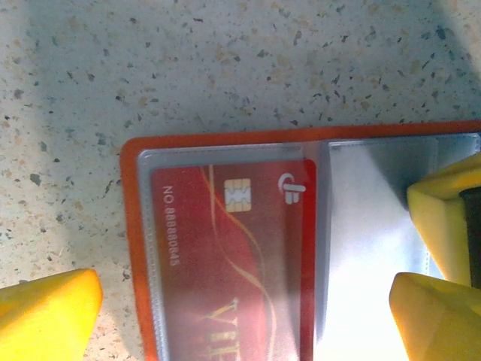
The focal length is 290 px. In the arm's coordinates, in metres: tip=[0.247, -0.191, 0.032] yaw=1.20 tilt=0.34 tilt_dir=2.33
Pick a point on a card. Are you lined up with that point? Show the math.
Card: at (236, 223)
Spot straight below the gripper: (237, 262)
Gap right in the image: about -0.001 m
Gap up in the image: about 0.016 m
Image right, in the arm's axes = (cos(yaw), sin(yaw)) = (cos(1.20), sin(1.20)) = (0.362, 0.932)
Image up, in the arm's axes = (-sin(yaw), cos(yaw)) = (-0.932, 0.362)
Move = gap right * image right + gap up * image up = -0.001 * (0.362, 0.932) + 0.016 * (-0.932, 0.362) = (-0.015, 0.005) m
Goal = tip + move = (0.247, -0.191) + (-0.015, 0.005) = (0.232, -0.186) m
Length of the move = sqrt((-0.015)^2 + 0.005^2) = 0.016 m
Lined up (within 0.02 m)? 0.016 < 0.02, so yes
